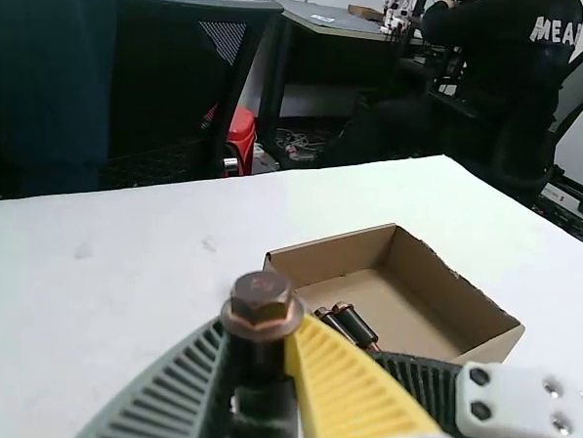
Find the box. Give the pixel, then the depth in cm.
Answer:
(432, 267), 40.3 cm

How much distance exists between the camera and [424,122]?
5.353 ft

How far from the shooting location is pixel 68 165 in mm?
466

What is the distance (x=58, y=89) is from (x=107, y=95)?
5.5cm

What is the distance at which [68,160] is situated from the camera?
463 mm

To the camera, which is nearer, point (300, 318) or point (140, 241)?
point (300, 318)

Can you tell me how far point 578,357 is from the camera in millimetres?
394

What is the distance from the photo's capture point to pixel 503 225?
0.572m

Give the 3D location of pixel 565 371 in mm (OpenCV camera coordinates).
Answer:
(234, 130, 378)

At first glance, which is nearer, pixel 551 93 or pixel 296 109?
pixel 551 93

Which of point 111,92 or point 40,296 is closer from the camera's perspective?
point 40,296

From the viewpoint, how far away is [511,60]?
134.2cm

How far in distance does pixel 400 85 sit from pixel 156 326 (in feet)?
6.007

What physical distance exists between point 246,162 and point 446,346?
44.41 inches

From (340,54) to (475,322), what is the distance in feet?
5.911

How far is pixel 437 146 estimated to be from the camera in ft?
5.312

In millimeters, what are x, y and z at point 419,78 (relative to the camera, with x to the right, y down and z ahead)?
(519, -569, 1810)

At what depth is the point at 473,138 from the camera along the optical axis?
1511mm
